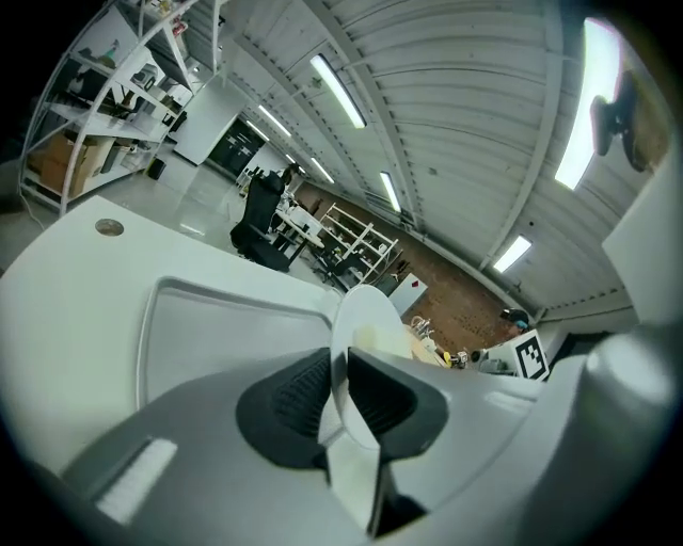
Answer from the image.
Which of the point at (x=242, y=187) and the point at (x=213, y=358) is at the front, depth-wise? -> the point at (x=213, y=358)
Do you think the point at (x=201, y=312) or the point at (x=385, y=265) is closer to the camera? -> the point at (x=201, y=312)
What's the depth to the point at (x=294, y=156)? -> 3.99 m
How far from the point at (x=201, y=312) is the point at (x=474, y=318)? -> 3.92 m
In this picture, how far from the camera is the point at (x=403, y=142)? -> 1.81 m
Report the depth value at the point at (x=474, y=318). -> 2.64 m
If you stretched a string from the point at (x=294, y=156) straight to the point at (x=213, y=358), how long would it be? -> 5.30 m
